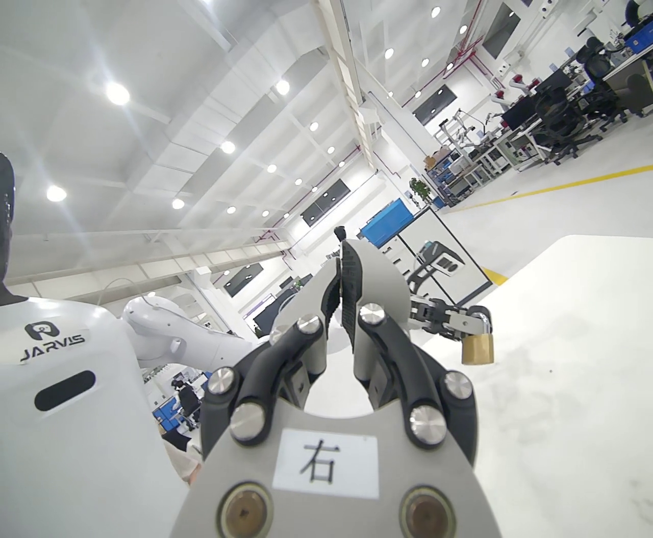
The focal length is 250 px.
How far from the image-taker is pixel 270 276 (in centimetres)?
625.7

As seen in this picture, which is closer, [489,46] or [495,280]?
[495,280]

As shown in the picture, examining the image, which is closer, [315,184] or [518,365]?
[518,365]

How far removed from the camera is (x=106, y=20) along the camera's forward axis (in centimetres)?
172.2

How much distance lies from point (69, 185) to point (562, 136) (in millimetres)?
6565

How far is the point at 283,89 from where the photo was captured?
11.525 ft

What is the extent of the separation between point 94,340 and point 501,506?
0.542m

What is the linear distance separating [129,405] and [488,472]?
0.484 m

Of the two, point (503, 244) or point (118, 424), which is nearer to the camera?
point (118, 424)

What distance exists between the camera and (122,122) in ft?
8.355

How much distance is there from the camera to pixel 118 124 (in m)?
2.532

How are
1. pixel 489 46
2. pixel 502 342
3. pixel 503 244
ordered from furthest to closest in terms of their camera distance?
pixel 489 46 > pixel 503 244 > pixel 502 342

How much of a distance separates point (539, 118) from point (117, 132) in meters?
5.881

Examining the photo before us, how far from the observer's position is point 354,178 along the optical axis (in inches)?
249.39

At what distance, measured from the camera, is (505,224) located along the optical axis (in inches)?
122.61

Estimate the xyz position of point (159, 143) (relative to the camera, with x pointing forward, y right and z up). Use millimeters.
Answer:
(2967, -2172, 1470)

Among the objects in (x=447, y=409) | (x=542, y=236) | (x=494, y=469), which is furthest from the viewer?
(x=542, y=236)

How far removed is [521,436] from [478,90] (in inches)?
309.53

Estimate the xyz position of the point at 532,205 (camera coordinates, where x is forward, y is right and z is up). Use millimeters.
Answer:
(2938, 2533, 669)

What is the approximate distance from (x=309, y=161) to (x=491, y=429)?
5.942 metres

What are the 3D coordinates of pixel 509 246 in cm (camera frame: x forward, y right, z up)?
(254.3, 192.5, 13.1)

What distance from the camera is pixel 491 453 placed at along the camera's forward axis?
303 mm

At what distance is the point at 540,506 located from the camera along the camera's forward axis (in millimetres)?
212
